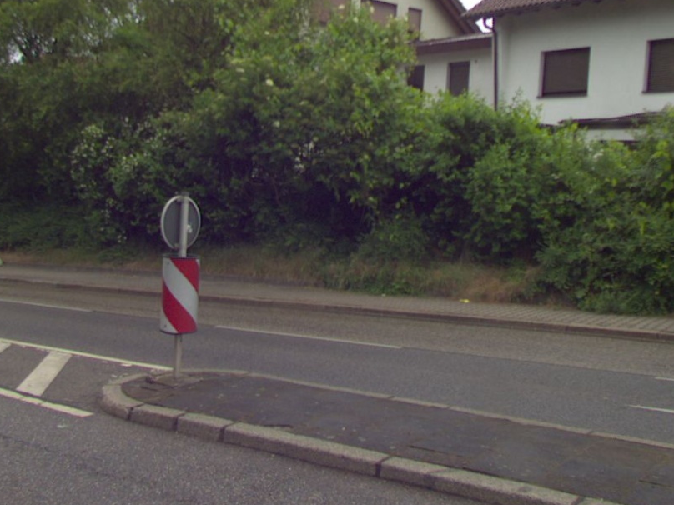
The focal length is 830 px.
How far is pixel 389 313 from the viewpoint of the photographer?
1391 cm

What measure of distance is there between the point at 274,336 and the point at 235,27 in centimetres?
991

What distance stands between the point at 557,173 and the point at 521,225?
116cm

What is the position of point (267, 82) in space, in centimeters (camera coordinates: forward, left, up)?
(1687, 144, 340)

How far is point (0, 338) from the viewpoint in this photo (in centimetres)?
984

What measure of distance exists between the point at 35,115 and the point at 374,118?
10.1m

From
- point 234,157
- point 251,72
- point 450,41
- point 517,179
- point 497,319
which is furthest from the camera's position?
point 450,41

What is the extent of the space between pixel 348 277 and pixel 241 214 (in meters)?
3.40

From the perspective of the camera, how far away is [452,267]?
634 inches

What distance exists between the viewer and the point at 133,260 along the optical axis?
20805 millimetres

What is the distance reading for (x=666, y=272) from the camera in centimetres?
1312

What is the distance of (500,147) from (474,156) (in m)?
0.59

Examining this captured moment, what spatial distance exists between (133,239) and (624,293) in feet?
41.0

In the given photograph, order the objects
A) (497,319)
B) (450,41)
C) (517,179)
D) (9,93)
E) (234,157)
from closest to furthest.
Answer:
(497,319) → (517,179) → (234,157) → (9,93) → (450,41)

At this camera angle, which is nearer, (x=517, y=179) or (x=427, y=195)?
(x=517, y=179)

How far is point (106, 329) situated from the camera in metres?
11.0

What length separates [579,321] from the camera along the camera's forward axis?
1284 centimetres

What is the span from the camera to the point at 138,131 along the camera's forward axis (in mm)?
20469

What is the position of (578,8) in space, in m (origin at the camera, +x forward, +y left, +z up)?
(24.32, -6.85, 6.80)

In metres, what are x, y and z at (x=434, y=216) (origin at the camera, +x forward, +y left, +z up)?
(17.58, -1.97, 0.75)

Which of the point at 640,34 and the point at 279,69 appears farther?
the point at 640,34

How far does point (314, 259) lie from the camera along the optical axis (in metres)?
17.1

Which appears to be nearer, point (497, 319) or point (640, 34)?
point (497, 319)
